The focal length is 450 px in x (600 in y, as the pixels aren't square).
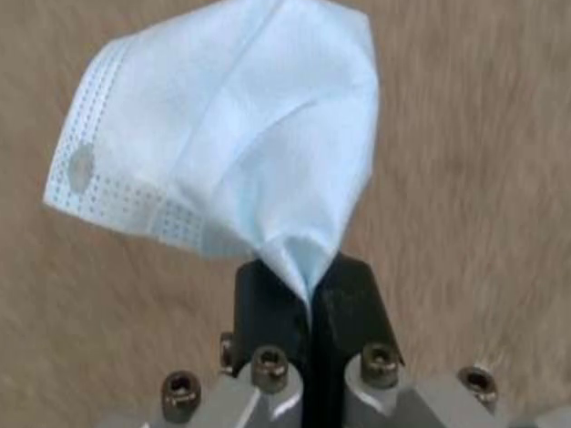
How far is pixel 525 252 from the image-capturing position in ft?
0.706

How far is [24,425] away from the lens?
6.80 inches

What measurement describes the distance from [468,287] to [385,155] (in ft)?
0.195

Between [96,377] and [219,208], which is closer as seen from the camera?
[219,208]

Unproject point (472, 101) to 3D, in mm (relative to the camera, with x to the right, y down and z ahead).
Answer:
(91, -41, 228)

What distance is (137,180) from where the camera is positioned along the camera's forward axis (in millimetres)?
131

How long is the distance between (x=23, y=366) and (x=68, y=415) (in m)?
0.025

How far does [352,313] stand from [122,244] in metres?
0.125

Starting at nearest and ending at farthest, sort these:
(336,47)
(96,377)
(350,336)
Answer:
(350,336) < (336,47) < (96,377)

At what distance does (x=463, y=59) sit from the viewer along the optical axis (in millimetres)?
232

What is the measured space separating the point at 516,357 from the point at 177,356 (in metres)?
0.152

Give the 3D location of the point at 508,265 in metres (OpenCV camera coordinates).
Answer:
(0.103, 0.018, 0.213)

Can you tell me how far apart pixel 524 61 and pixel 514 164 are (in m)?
0.042

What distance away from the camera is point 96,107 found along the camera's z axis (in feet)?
0.437

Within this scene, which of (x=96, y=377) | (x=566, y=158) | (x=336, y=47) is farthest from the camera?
(x=566, y=158)

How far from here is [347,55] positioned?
0.426 ft

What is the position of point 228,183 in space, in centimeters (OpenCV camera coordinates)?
(-1.6, -0.6, 12.3)

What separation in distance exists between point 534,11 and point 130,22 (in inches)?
8.03

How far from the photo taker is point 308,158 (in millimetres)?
121

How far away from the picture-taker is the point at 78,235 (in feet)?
0.627

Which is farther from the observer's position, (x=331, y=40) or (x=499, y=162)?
(x=499, y=162)

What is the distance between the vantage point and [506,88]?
231 mm

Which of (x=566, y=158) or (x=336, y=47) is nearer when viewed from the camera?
(x=336, y=47)
